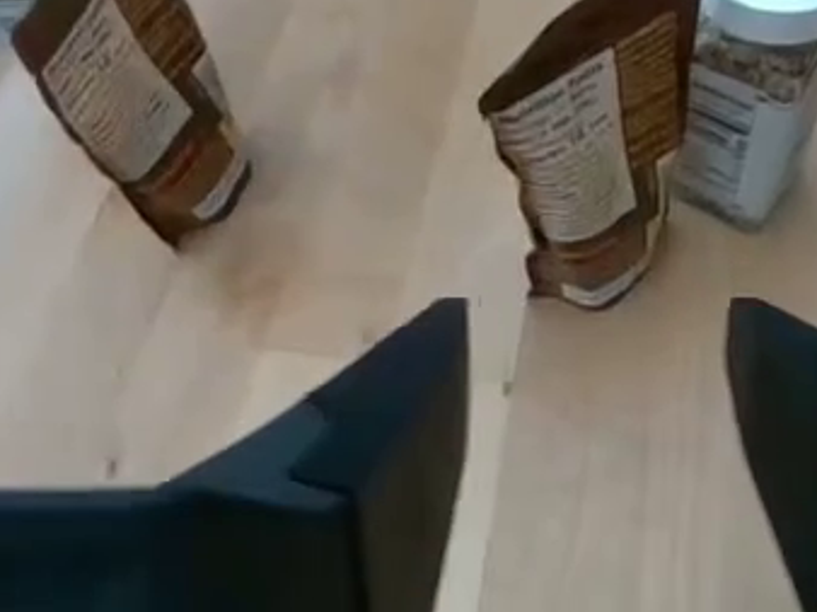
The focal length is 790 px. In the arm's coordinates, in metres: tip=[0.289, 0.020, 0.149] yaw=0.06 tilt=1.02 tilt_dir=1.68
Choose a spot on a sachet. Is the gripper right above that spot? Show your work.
Sachet: pixel (590, 129)
Spot straight below the gripper: (597, 596)
Gap right in the picture ≈ 0.004 m
Gap up in the picture ≈ 0.103 m
Picture right, in the arm's axes = (cos(yaw), sin(yaw)) = (cos(0.06), sin(0.06)) = (0.998, 0.060)
Picture up, in the arm's axes = (-sin(yaw), cos(yaw)) = (-0.060, 0.998)
Move = gap right × picture right + gap up × picture up = 0.004 × (0.998, 0.060) + 0.103 × (-0.060, 0.998) = (-0.002, 0.103) m
New position = tip + move = (0.289, 0.020) + (-0.002, 0.103) = (0.287, 0.123) m
Length of the move = √((-0.002)² + 0.103²) = 0.103 m
Lined up (within 0.02 m)? 0.103 ≥ 0.02, so no
